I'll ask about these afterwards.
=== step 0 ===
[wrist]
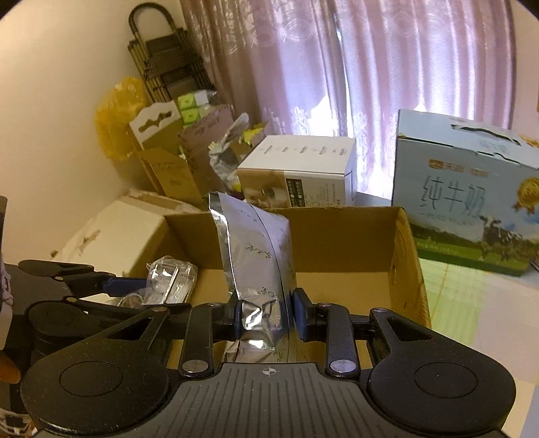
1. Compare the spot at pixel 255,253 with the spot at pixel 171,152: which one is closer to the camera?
The spot at pixel 255,253.
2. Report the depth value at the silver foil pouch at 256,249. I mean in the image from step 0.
123 millimeters.
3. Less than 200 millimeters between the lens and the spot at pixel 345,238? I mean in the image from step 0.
Nope.
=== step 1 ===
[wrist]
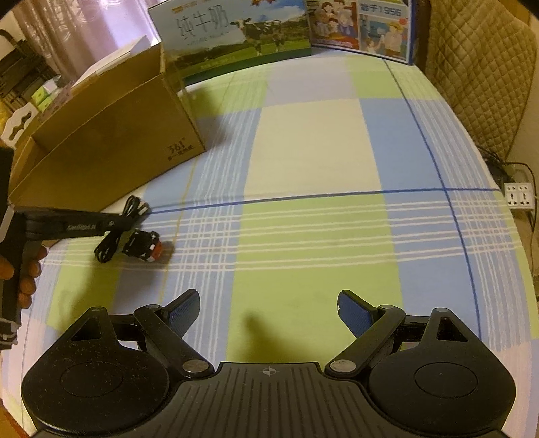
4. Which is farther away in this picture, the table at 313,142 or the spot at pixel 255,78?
The spot at pixel 255,78.
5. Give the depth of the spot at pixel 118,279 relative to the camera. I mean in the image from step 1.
253 millimeters.
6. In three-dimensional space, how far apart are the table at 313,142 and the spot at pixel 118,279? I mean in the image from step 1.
287 millimeters.
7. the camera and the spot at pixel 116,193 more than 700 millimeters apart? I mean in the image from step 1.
Nope.
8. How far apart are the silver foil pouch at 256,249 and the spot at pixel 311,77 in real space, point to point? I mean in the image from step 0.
1329 millimeters.
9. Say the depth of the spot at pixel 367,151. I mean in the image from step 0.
1267 millimeters.
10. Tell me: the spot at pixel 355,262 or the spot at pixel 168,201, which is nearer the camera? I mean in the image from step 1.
The spot at pixel 355,262.
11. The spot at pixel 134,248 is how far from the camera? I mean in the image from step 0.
1000 millimeters.
